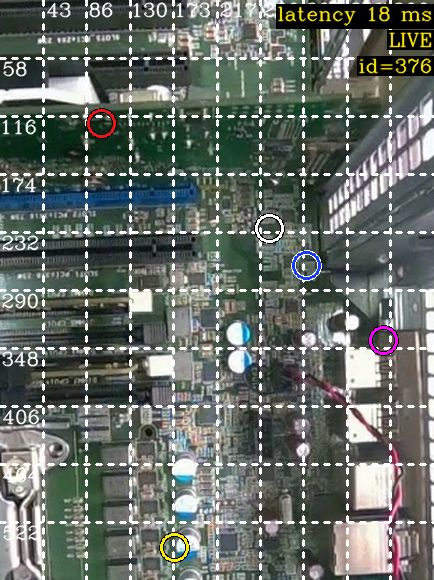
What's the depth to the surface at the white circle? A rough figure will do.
8 inches.
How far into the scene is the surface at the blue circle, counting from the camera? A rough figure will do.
8 inches.
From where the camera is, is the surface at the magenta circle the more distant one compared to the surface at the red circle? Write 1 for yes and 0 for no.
1
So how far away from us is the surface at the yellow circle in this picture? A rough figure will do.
7 inches.
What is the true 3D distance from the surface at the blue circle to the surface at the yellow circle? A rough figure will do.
4 inches.
